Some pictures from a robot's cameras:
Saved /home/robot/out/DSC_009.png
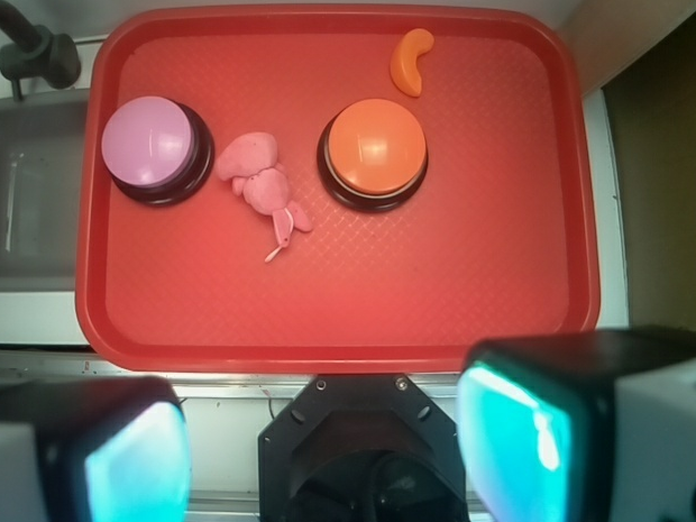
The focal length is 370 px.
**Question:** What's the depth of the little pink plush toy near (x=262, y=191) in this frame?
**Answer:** The little pink plush toy near (x=262, y=191) sits about 26.1 centimeters away.

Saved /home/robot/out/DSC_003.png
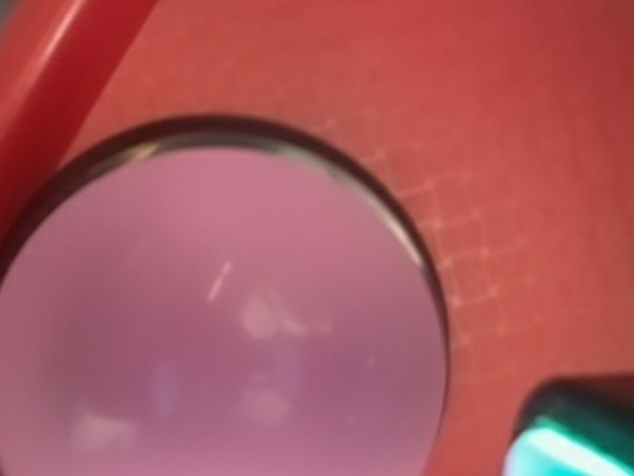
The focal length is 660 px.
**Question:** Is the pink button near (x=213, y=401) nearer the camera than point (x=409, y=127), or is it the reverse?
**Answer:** The pink button near (x=213, y=401) is in front.

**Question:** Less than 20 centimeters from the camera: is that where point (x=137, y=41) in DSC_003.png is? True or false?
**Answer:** true

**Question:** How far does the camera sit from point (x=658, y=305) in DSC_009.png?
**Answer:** It's 28.5 centimeters away.

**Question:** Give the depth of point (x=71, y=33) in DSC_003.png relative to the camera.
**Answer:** Close to 10.7 centimeters.

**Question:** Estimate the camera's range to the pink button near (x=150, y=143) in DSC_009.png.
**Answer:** Around 25.9 centimeters.

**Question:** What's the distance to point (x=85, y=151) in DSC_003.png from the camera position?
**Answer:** 11.0 centimeters from the camera.

